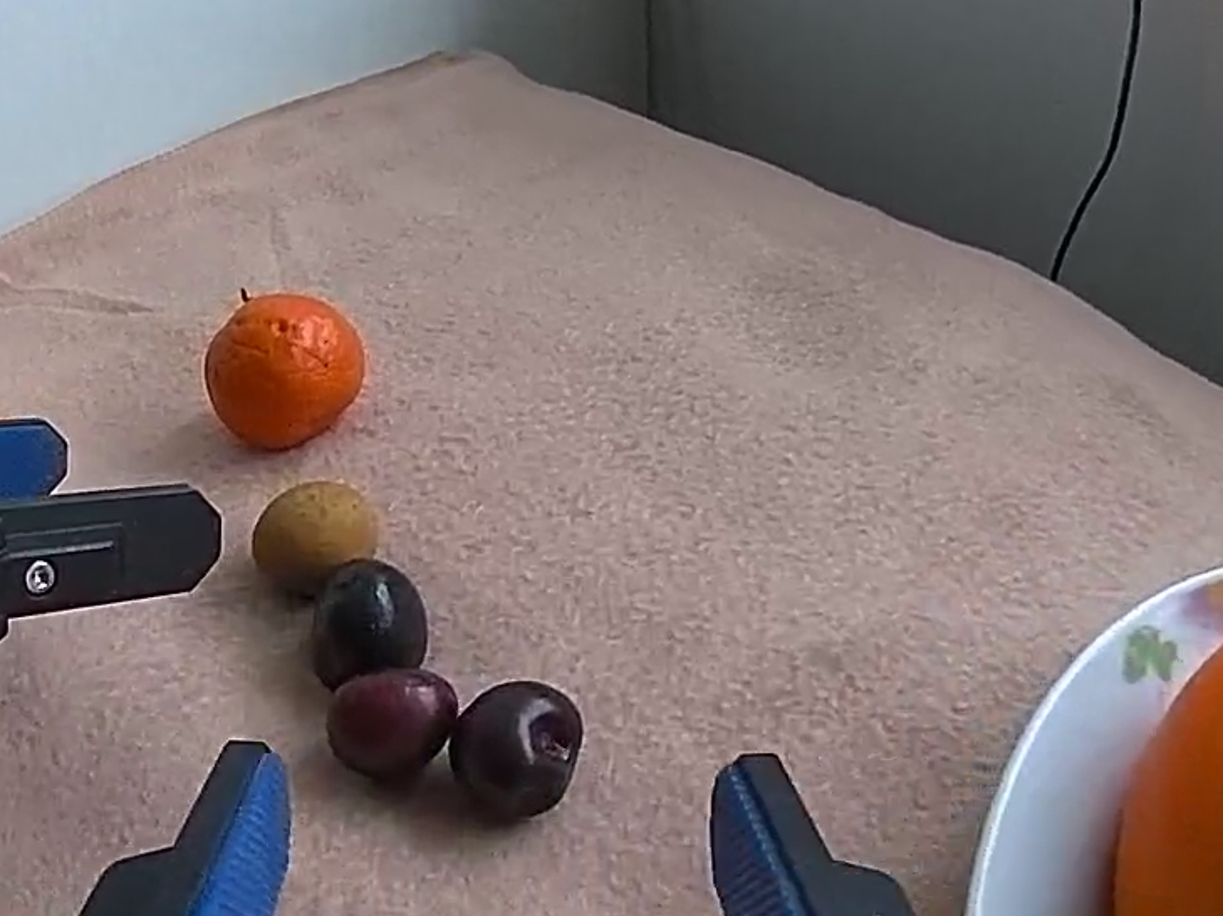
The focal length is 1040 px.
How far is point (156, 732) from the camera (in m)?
0.202
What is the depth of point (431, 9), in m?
0.438
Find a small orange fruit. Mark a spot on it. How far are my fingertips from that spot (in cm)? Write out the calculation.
Where the fingertips would meet: at (496, 798), depth ≈ 12.9 cm
Small orange fruit: at (282, 371), depth ≈ 24.7 cm
Ahead = object depth − fingertip depth = 24.7 − 12.9 = 11.8 cm
Right of the fingertips ≈ -5.1 cm
Down from the fingertips ≈ -7.1 cm
Distance = √(ahead² + right² + down²) = √(11.8² + (-5.1)² + (-7.1)²) = 14.7 cm
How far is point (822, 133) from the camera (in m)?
0.478
